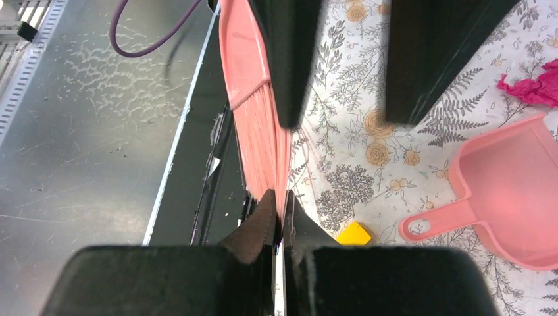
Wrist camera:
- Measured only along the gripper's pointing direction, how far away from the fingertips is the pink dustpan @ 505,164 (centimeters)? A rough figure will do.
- The pink dustpan @ 505,164 is 12 centimeters ahead.
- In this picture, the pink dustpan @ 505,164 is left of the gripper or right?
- Should be right.
